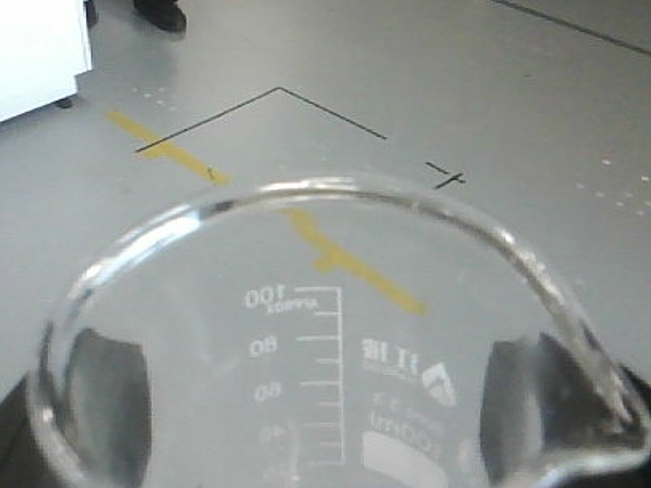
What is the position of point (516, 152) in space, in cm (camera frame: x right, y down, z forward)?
(53.4, -25.8, 220.1)

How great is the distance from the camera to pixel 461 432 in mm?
130

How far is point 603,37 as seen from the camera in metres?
2.860

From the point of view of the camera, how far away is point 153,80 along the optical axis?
94.53 inches

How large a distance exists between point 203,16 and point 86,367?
9.362ft

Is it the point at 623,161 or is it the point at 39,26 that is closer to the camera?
the point at 39,26

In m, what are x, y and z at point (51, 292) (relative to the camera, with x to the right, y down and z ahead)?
(-0.560, 0.099, 1.628)

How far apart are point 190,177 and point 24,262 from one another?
0.468 meters

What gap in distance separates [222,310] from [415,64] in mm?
2552

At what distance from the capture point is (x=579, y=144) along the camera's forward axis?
2262 millimetres

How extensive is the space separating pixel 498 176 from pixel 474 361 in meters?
2.036

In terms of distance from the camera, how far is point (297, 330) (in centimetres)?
14.6

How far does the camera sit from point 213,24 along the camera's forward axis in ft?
9.016

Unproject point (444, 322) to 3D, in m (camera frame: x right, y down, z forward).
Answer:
(0.019, 0.013, 0.128)

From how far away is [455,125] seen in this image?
230.5 cm

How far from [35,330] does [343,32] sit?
1661 mm

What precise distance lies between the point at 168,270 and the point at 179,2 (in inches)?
116.33

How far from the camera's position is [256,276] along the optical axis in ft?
0.469

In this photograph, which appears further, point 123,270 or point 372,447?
point 372,447

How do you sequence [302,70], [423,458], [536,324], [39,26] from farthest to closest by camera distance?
[302,70] → [39,26] → [423,458] → [536,324]

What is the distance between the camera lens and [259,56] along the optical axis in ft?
8.464

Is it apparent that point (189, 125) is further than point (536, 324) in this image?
Yes

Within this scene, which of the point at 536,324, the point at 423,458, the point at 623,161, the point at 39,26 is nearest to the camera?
the point at 536,324
